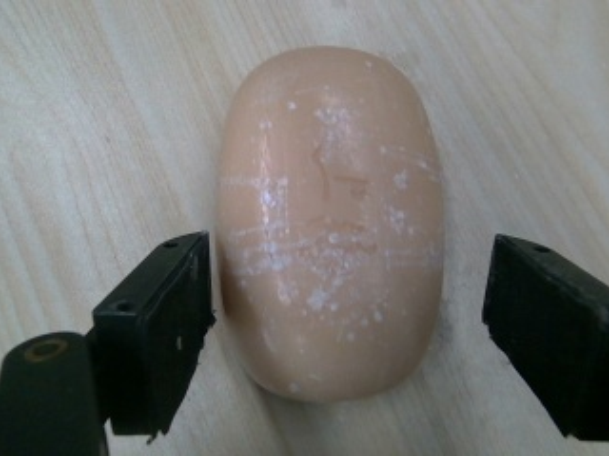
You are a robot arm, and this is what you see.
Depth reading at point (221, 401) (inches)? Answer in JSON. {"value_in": 4.6}
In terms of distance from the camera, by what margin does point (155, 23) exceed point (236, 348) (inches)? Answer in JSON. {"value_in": 1.5}
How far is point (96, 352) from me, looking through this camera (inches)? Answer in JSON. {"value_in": 2.5}
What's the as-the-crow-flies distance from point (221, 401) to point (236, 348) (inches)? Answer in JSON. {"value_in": 1.5}
